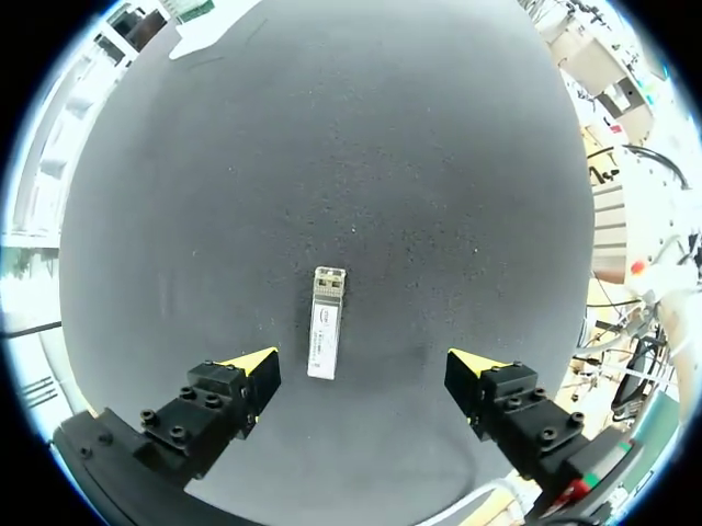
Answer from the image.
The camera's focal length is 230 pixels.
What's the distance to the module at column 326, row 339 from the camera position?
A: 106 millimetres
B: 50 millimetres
A

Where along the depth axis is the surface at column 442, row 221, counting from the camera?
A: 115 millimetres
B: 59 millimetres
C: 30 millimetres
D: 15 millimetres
A

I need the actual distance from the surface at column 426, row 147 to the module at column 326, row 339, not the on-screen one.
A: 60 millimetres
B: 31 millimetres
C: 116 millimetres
C

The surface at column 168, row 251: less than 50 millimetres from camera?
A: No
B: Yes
A

